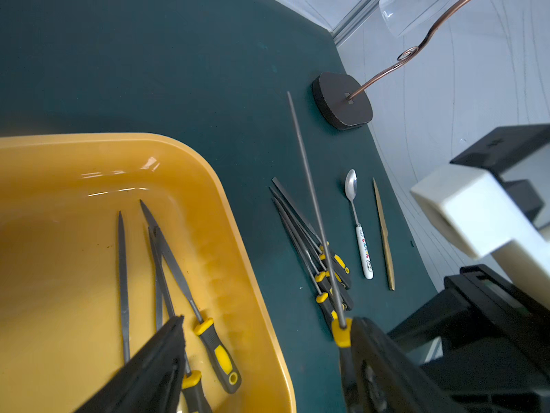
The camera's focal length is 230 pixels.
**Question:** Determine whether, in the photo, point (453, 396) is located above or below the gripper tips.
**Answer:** Below

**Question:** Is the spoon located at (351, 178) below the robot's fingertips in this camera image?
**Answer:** No

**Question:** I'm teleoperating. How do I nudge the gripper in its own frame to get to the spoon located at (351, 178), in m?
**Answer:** Right 0.144 m, down 0.067 m, forward 0.327 m

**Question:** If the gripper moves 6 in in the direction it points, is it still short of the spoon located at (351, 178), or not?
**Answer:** Yes

